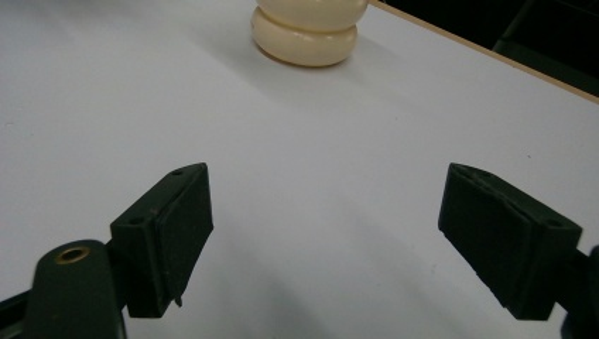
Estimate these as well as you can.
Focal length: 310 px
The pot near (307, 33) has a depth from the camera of 257 mm.
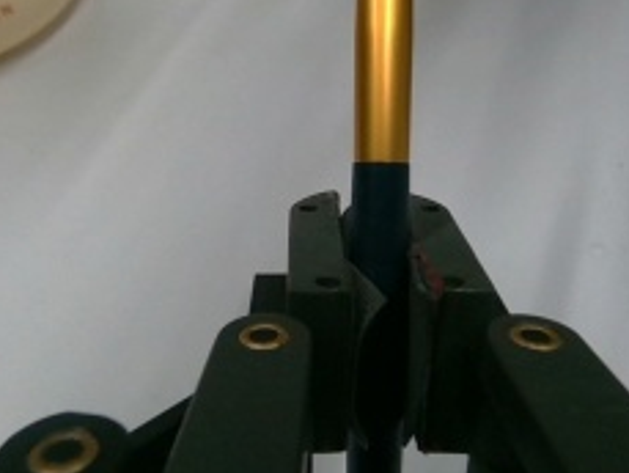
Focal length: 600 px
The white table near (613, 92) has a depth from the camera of 182 mm.
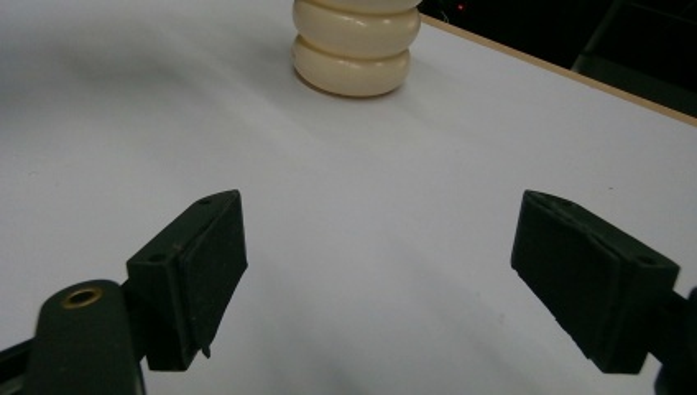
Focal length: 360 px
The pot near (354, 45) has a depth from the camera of 259 mm.
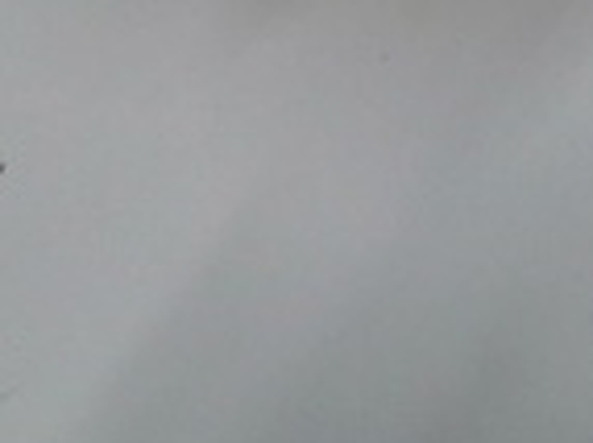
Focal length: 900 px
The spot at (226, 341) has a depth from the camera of 201 mm.
